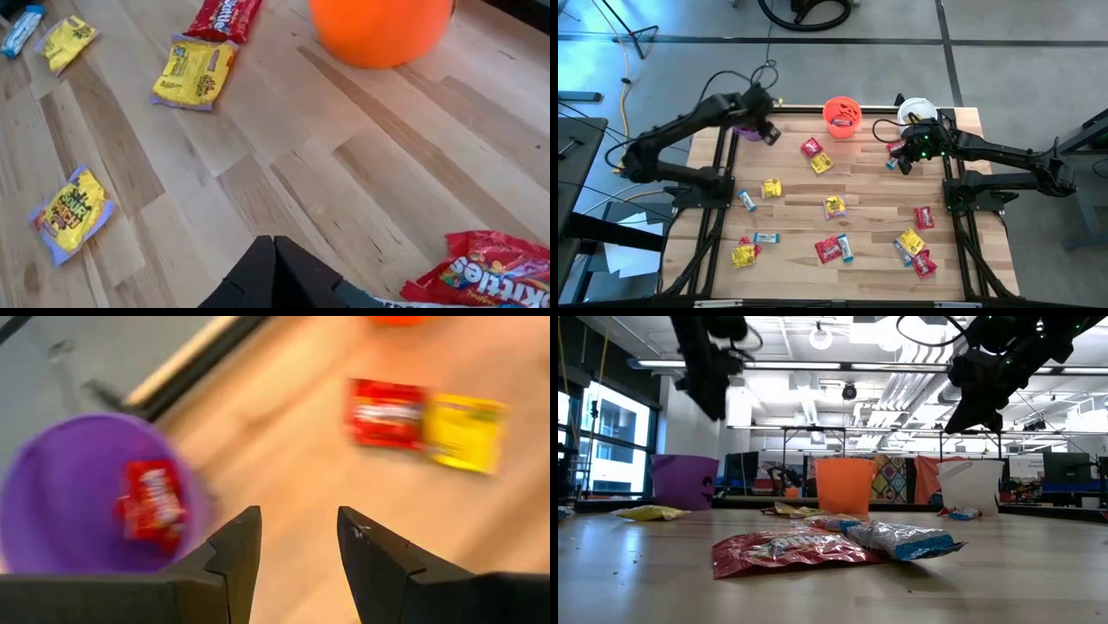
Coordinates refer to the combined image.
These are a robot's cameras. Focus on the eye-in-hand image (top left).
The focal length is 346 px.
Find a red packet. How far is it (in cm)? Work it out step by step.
Location: (493, 276)
Edges: (485, 306), (495, 231)
Size in the image = √((495 - 485)² + (306 - 231)²) = 76 px
Actual size ≈ 4.7 cm
Distance = focal length · actual size / size in the image = 346 · 4.7 / 76 = 21.4 cm
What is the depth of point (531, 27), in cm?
26.9
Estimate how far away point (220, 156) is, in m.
0.31
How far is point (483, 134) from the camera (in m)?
0.25
